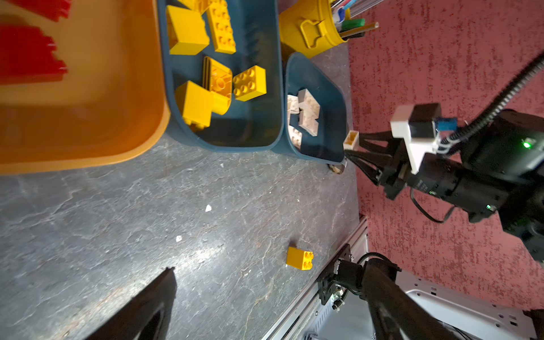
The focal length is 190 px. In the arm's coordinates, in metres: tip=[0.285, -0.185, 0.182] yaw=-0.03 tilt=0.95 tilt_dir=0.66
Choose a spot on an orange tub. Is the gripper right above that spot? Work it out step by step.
Orange tub: pixel (91, 119)
Where the gripper would land: (151, 227)
Error right in the picture ≈ -0.054 m
Error up in the picture ≈ 0.099 m
Picture right, in the arm's axes = (cos(yaw), sin(yaw)) = (cos(-0.03), sin(-0.03)) = (1.000, -0.030)
Picture up, in the arm's axes = (-sin(yaw), cos(yaw)) = (0.030, 1.000)
Move = error right × picture right + error up × picture up = -0.054 × (1.000, -0.030) + 0.099 × (0.030, 1.000) = (-0.051, 0.101) m
Goal = tip + move = (0.285, -0.185) + (-0.051, 0.101) = (0.234, -0.084) m
Length of the move = √((-0.051)² + 0.101²) = 0.113 m
Lined up (within 0.02 m)? 0.113 ≥ 0.02, so no
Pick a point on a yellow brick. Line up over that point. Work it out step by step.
Yellow brick: pixel (299, 257)
Where the gripper would land: (151, 227)
Error right in the picture ≈ 0.250 m
Error up in the picture ≈ -0.089 m
Picture right, in the arm's axes = (cos(yaw), sin(yaw)) = (cos(-0.03), sin(-0.03)) = (1.000, -0.030)
Picture up, in the arm's axes = (-sin(yaw), cos(yaw)) = (0.030, 1.000)
Move = error right × picture right + error up × picture up = 0.250 × (1.000, -0.030) + (-0.089) × (0.030, 1.000) = (0.247, -0.097) m
Goal = tip + move = (0.285, -0.185) + (0.247, -0.097) = (0.532, -0.282) m
Length of the move = √(0.247² + (-0.097)²) = 0.265 m
Lined up already (within 0.02 m)? 0.265 ≥ 0.02, so no
